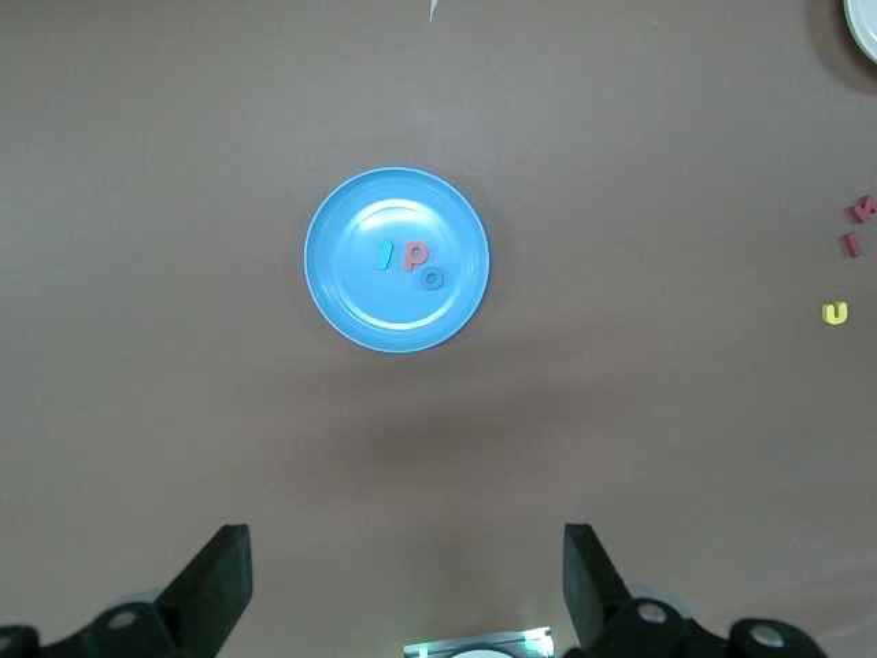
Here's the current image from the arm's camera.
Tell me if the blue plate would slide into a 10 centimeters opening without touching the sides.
no
